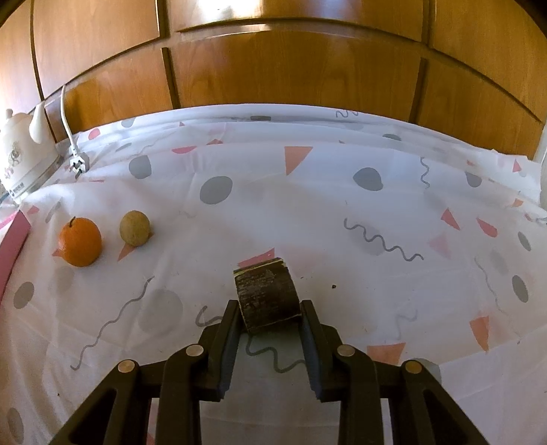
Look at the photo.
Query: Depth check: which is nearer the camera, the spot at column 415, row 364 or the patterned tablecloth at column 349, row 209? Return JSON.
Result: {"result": "spot at column 415, row 364"}
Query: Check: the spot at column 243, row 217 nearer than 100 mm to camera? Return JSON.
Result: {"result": false}
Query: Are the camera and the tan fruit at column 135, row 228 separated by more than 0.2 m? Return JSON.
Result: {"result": false}
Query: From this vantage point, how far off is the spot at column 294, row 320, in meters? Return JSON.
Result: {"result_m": 0.100}
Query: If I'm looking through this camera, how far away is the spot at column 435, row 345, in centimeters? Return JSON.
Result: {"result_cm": 9.5}
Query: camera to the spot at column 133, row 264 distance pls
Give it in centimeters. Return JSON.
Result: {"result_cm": 13.9}
